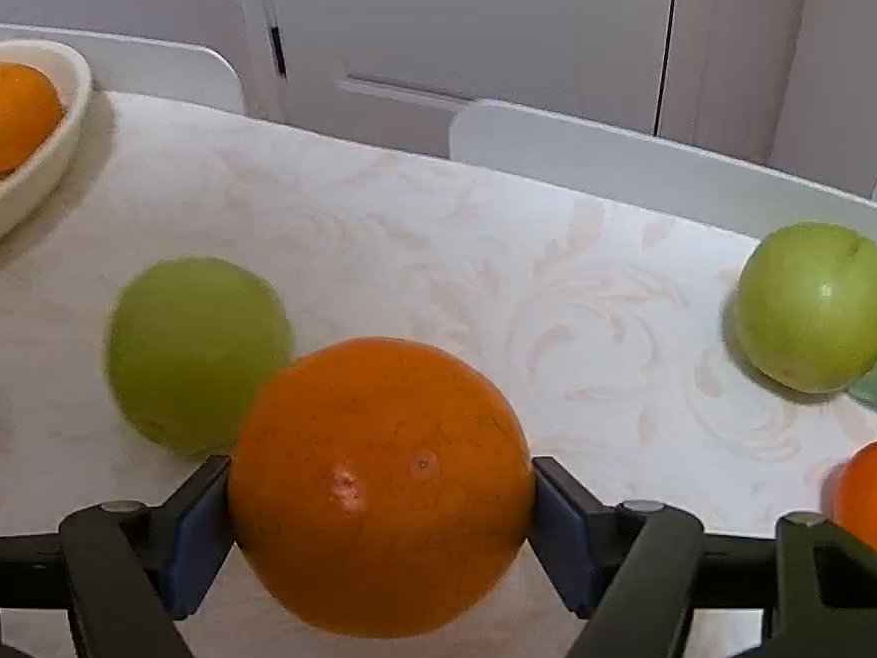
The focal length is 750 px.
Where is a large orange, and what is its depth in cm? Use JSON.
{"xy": [379, 493], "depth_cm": 11.3}
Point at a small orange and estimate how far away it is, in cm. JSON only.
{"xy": [2, 110], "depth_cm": 30.0}
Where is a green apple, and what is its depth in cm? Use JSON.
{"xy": [813, 299], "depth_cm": 18.7}
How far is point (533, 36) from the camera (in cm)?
117.3
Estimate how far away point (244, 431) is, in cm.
12.9
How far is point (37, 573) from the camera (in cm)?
8.4
